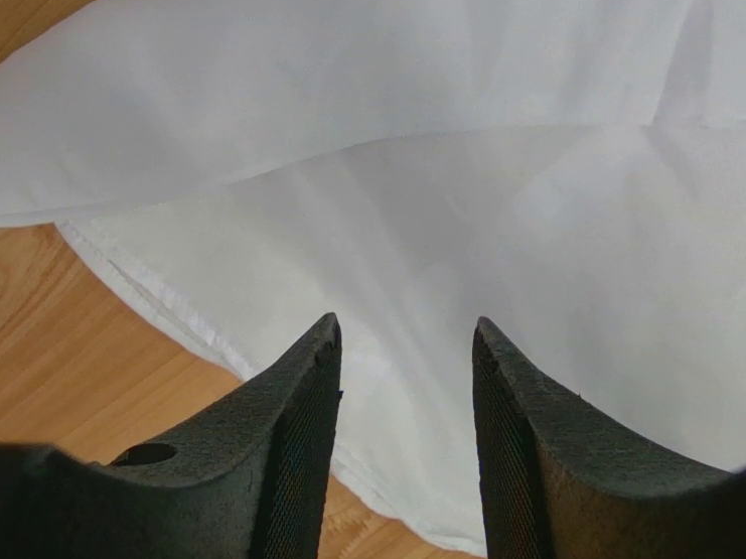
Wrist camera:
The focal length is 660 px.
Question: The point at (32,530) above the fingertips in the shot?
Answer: no

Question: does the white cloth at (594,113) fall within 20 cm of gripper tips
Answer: yes

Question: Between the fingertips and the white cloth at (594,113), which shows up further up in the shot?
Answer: the white cloth at (594,113)

